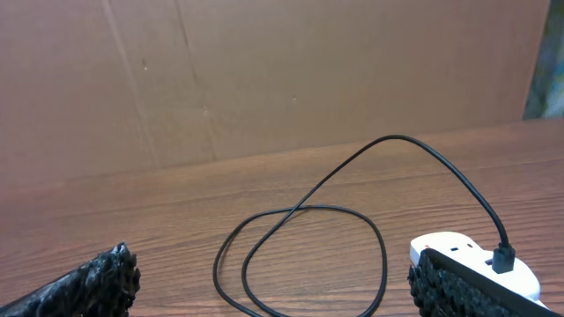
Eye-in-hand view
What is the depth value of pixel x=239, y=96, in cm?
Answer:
About 60.0 centimetres from the camera.
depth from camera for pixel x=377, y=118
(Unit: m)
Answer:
It's roughly 0.609 metres from the lens.
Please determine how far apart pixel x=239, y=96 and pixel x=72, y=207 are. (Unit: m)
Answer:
I'd say 0.397 metres.
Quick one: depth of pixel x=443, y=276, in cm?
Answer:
7.9 centimetres from the camera.
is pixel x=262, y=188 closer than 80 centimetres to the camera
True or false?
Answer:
true
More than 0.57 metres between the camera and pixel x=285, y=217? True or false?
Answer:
false
